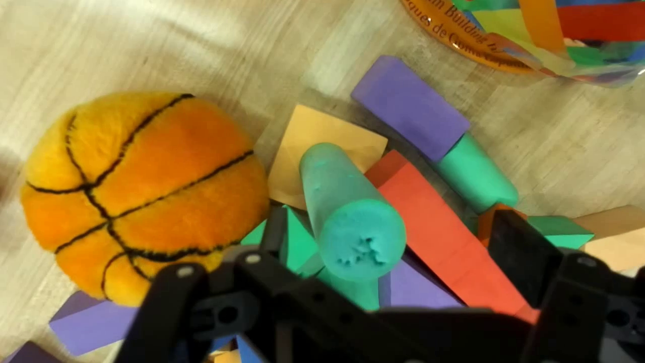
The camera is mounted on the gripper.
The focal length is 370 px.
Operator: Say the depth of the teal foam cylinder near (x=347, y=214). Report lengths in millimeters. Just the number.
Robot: 155
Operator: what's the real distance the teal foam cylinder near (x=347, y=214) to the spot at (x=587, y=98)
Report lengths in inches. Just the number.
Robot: 10.7
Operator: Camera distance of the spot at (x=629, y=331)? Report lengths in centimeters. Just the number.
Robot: 11.2
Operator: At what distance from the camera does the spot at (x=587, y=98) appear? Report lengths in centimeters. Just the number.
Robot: 30.8
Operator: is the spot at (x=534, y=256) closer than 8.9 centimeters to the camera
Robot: No
